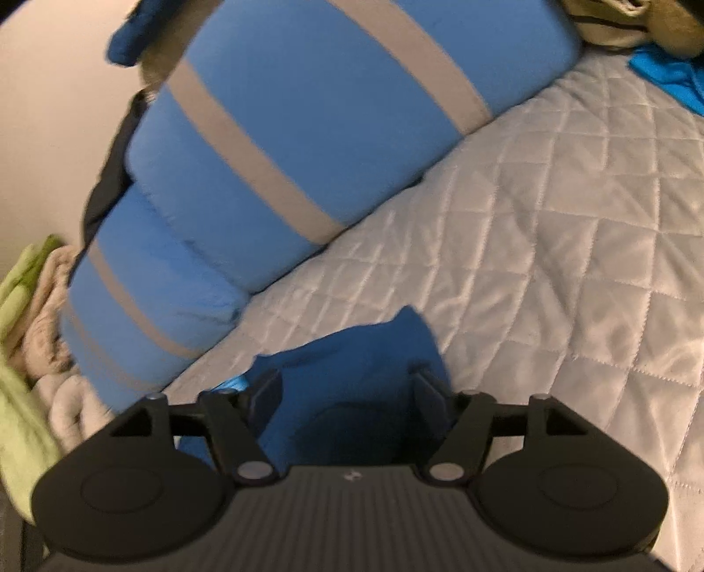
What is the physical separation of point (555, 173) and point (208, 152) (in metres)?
0.354

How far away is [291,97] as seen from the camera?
0.283 metres

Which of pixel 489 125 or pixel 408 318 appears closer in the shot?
pixel 408 318

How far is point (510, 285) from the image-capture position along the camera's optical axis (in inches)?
7.69

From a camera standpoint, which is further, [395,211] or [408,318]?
[395,211]

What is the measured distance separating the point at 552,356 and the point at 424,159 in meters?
0.237

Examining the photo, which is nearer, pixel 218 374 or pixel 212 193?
pixel 212 193

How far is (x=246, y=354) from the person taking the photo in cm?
42.5

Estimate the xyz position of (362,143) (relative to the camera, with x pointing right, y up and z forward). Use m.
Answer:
(0.010, 0.156, 0.305)

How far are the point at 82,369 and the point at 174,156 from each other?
0.628 m

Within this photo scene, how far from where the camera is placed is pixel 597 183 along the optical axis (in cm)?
16.5

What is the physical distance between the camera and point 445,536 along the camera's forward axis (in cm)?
3.9

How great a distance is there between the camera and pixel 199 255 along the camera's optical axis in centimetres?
45.2

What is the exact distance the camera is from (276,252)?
1.345 ft

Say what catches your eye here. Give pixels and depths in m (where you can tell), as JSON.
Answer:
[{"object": "bedspread", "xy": [549, 246], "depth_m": 0.180}, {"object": "small light-blue label", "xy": [232, 384]}]

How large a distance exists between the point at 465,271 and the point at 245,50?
0.309 meters

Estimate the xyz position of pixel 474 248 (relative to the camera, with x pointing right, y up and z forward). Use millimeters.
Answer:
(90, 37, 229)

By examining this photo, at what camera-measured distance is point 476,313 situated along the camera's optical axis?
0.208 meters
